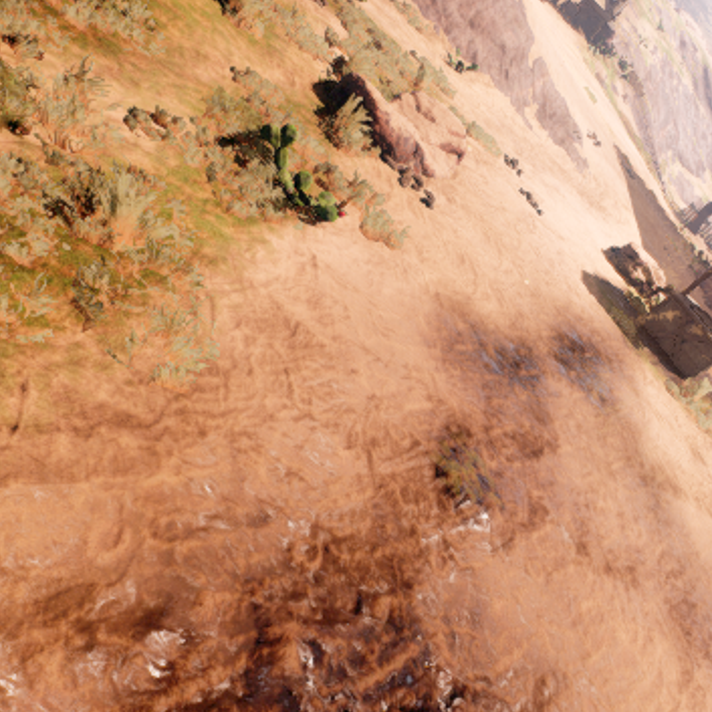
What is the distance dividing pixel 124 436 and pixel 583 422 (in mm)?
5129

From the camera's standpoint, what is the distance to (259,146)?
578cm

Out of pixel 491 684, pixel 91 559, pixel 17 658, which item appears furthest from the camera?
pixel 491 684

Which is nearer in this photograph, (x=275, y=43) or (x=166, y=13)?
(x=166, y=13)

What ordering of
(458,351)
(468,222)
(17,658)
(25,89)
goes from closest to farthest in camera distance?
(17,658)
(25,89)
(458,351)
(468,222)

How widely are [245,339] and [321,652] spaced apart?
2.01 meters

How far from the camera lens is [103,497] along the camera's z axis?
9.64 feet

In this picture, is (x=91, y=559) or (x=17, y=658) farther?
(x=91, y=559)

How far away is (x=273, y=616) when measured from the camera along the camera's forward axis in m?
3.02

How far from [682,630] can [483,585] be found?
255 cm

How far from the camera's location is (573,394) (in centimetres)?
715

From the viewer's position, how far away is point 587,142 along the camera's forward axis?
1762 centimetres

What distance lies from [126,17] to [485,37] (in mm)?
13018

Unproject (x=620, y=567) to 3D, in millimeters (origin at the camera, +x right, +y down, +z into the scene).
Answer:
(2296, 1844, 5240)

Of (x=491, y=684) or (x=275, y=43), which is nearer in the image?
(x=491, y=684)

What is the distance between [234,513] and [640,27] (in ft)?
150

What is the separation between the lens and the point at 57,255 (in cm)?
370

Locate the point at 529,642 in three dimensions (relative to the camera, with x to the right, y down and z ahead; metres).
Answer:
(1.12, 1.85, 3.93)

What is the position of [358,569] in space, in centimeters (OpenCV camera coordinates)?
(2, 119, 351)

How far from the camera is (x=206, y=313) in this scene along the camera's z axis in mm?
4193

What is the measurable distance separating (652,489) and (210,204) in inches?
213

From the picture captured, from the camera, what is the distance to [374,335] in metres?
5.26

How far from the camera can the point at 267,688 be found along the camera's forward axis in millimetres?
2765
